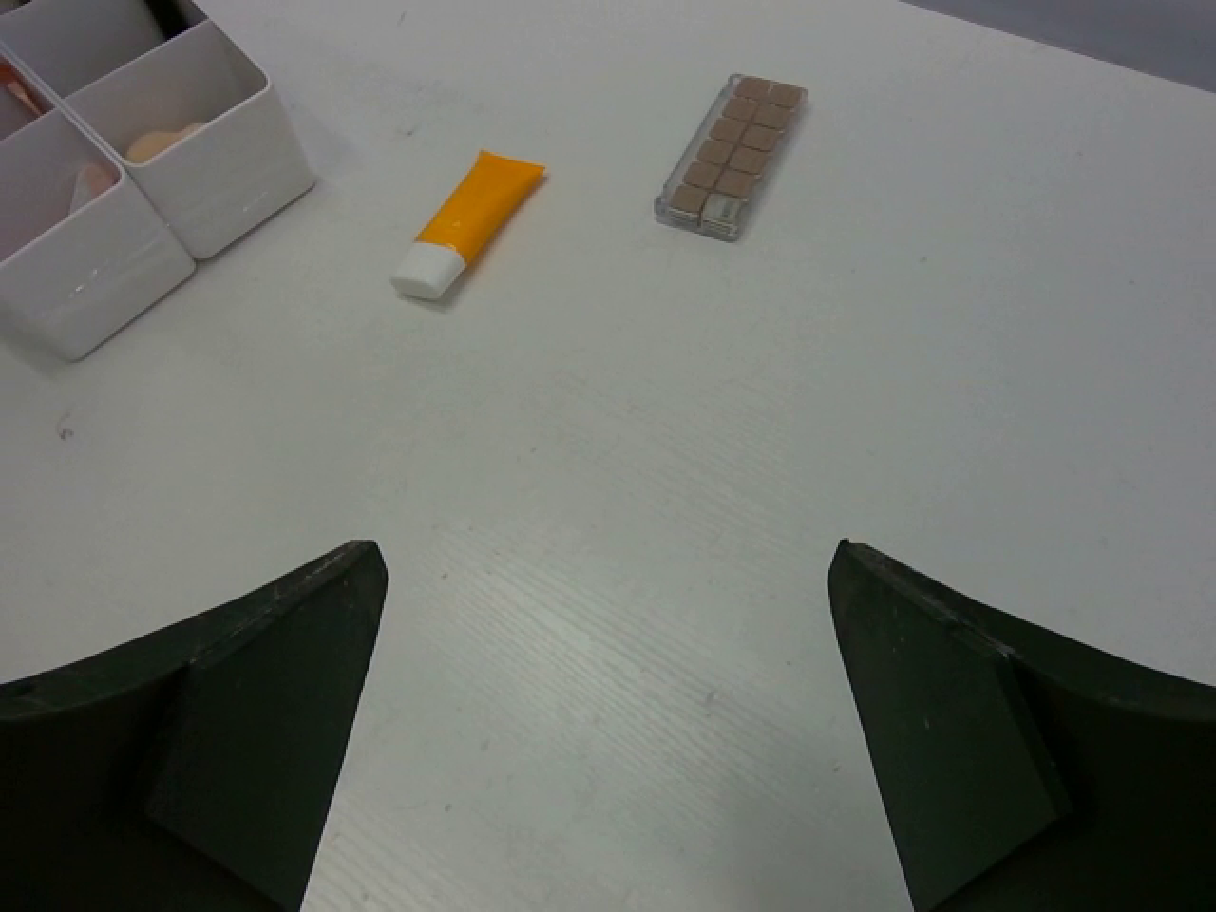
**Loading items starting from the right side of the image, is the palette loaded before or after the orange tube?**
before

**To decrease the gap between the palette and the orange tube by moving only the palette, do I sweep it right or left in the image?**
left

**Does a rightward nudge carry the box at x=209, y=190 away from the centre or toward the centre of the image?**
toward the centre

